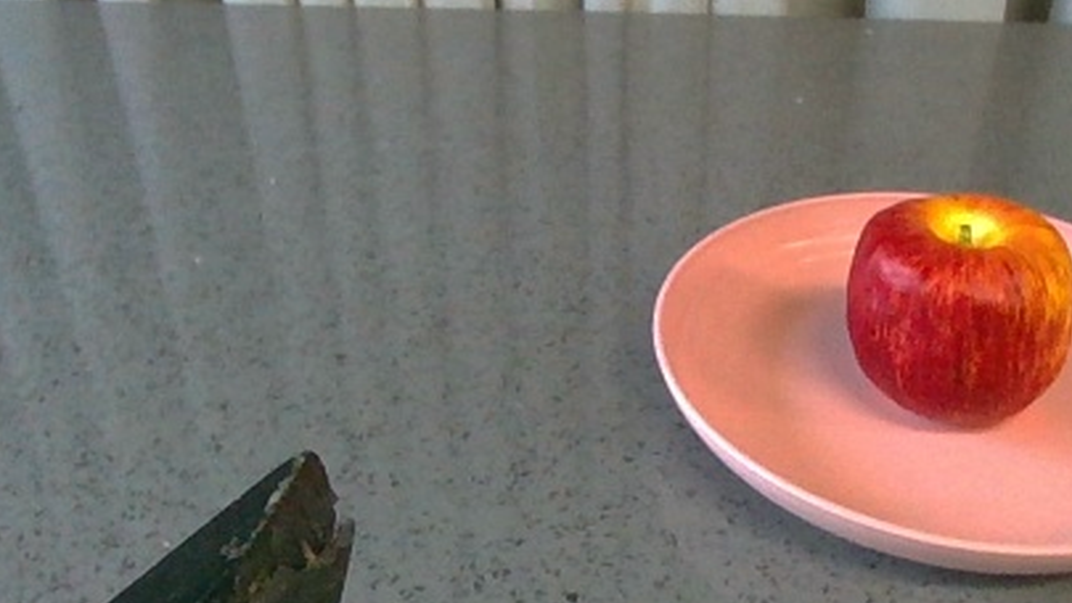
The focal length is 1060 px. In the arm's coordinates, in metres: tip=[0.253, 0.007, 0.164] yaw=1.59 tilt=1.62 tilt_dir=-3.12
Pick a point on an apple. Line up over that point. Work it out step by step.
Apple: at (962, 281)
Going straight down, the gripper lands: below the image
Offset right in the image ≈ 0.080 m
Offset up in the image ≈ 0.184 m
Image right, in the arm's axes = (cos(yaw), sin(yaw)) = (cos(1.59), sin(1.59)) = (-0.019, 1.000)
Image up, in the arm's axes = (-sin(yaw), cos(yaw)) = (-1.000, -0.019)
Move = offset right × image right + offset up × image up = 0.080 × (-0.019, 1.000) + 0.184 × (-1.000, -0.019) = (-0.186, 0.077) m
Goal = tip + move = (0.253, 0.007) + (-0.186, 0.077) = (0.067, 0.084) m
Distance to move = √((-0.186)² + 0.077²) = 0.201 m
Lined up to begin with (within 0.02 m)? 0.201 ≥ 0.02, so no
